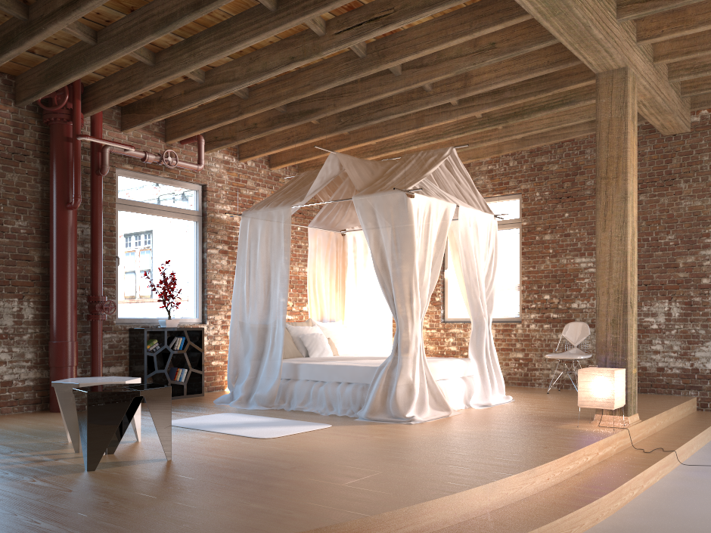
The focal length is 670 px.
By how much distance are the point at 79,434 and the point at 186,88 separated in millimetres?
3931

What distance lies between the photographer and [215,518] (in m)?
3.03

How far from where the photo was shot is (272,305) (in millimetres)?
7086

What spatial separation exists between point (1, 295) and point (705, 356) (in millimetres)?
7682

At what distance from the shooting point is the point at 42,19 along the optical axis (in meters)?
5.49

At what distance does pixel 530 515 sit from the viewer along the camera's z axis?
3.54m

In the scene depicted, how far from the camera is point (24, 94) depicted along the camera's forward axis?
686 centimetres

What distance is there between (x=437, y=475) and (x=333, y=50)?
12.6 feet

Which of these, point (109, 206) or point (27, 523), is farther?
point (109, 206)

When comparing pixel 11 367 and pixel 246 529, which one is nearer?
pixel 246 529

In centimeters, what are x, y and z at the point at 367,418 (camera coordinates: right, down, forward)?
(11, 138, 597)

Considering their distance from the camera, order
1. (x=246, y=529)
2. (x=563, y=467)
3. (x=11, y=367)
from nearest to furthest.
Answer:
(x=246, y=529) < (x=563, y=467) < (x=11, y=367)

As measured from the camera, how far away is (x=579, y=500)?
383 cm

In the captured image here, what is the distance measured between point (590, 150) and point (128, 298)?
19.8ft

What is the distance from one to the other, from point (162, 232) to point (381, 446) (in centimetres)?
472

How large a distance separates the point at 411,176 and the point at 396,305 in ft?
4.24

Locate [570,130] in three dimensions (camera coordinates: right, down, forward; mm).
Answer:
(2811, -1776, 8807)

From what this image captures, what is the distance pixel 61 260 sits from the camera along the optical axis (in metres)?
6.91

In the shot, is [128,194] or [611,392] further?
[128,194]

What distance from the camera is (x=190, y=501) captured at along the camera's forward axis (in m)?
3.33

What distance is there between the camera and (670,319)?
790 centimetres

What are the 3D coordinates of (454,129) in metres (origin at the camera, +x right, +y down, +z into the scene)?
(1.25, -1.72, 8.54)

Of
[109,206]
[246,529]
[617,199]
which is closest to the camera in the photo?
[246,529]
